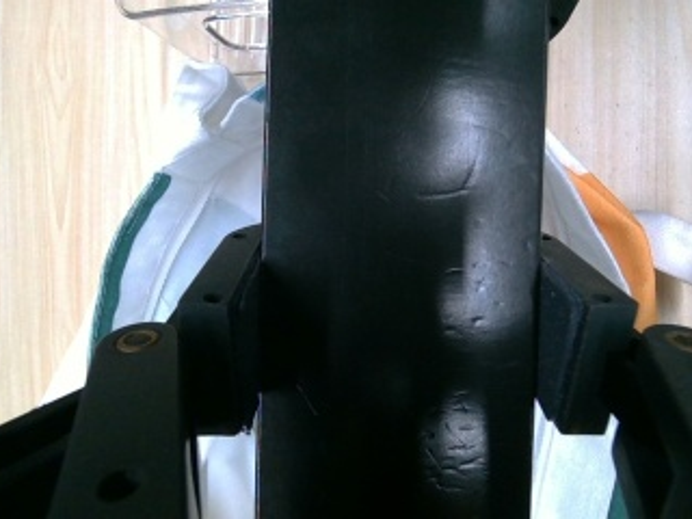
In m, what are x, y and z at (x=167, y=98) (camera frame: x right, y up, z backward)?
(-0.110, 0.100, -0.292)

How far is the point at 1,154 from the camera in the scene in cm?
32.6

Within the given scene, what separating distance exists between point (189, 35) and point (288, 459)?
27.7cm

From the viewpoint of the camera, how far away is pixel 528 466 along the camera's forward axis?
86mm

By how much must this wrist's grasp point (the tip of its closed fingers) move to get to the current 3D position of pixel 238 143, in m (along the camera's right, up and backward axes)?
(-0.056, 0.049, -0.080)

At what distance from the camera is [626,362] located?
0.247 feet

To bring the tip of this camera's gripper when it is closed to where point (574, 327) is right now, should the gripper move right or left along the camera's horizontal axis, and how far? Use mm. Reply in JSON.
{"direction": "right", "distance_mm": 26}

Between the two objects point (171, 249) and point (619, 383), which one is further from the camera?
point (171, 249)

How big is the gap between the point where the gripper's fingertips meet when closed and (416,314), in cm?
2.6

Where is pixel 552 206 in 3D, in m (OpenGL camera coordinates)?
(0.077, 0.020, -0.173)

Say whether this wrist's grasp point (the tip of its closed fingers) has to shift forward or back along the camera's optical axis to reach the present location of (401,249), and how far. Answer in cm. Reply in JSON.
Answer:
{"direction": "back", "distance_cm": 2.5}

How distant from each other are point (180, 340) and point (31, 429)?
0.023 metres

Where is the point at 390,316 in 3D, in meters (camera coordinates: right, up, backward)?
(0.008, -0.011, -0.087)

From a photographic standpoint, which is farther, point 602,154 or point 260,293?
point 602,154

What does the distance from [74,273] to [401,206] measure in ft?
0.963

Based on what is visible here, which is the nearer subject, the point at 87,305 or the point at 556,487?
the point at 556,487

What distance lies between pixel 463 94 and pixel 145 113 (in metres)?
0.264

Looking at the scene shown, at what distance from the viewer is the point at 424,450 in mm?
86

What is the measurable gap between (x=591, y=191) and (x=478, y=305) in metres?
0.146

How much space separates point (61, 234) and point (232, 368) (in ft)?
0.960

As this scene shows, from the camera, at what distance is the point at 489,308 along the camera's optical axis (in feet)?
0.281

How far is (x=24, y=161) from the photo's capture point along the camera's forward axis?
32.1 cm

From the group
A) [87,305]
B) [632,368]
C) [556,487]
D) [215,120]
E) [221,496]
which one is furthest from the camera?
[87,305]

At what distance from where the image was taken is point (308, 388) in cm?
8.8

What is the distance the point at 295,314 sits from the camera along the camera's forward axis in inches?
3.49

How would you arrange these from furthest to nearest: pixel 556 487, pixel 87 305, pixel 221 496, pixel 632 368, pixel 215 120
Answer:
pixel 87 305, pixel 221 496, pixel 556 487, pixel 215 120, pixel 632 368

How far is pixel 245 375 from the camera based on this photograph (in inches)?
3.25
